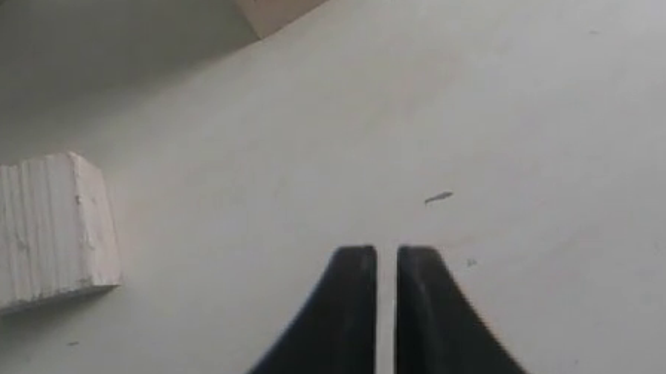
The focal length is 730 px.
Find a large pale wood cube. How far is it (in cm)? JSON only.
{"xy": [24, 229], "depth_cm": 26.1}
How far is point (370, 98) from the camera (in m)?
0.341
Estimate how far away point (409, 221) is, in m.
0.331
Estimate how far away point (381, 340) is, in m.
0.317
